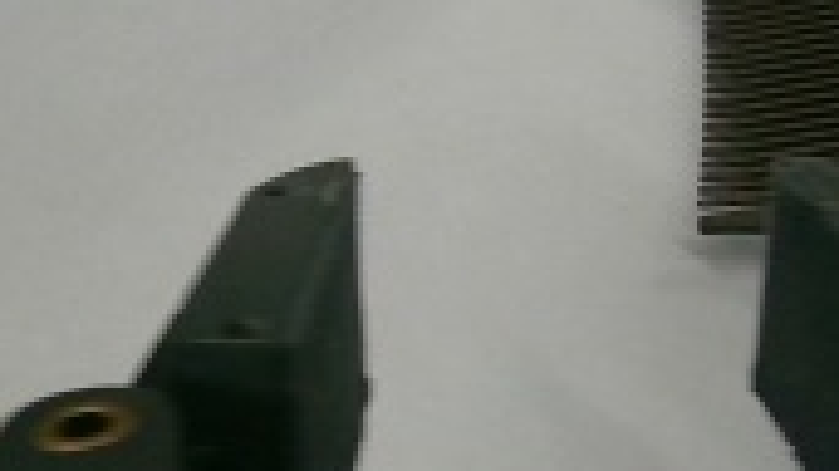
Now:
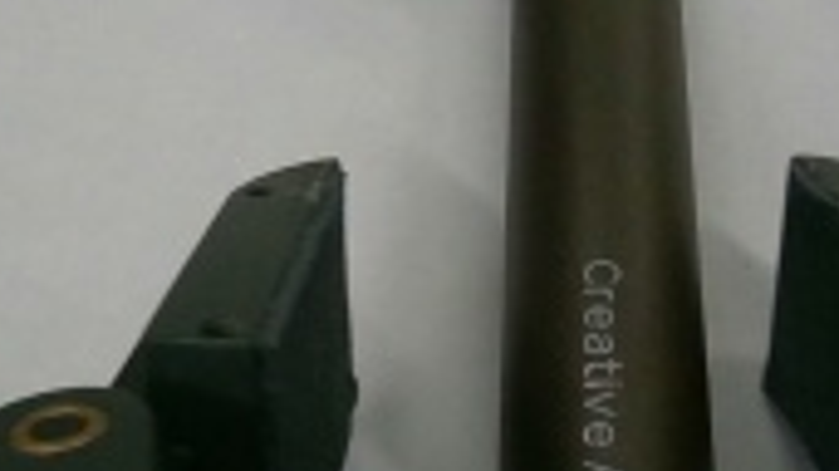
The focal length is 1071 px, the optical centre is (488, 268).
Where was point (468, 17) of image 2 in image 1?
hidden
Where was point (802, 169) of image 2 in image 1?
on the gripper
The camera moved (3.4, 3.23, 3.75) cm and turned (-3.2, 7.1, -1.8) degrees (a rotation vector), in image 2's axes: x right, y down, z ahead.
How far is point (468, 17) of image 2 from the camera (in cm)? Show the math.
Same point in image 1: hidden, so can't triangulate
Estimated depth ≈ 13.1 cm
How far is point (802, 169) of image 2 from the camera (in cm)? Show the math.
Same point in image 1: it moves with the camera, so can't triangulate
Estimated depth ≈ 9.2 cm
